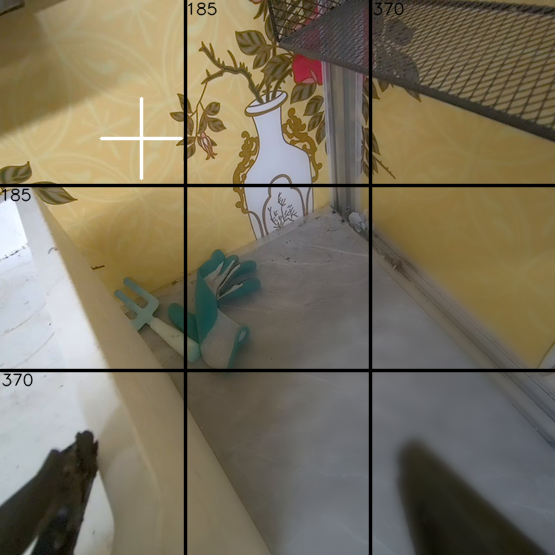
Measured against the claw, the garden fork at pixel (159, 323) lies left.
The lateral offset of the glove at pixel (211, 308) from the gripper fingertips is 1.7 in left.
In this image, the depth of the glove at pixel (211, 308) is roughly 17.2 in.
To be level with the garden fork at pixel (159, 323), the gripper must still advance 13.0 in.
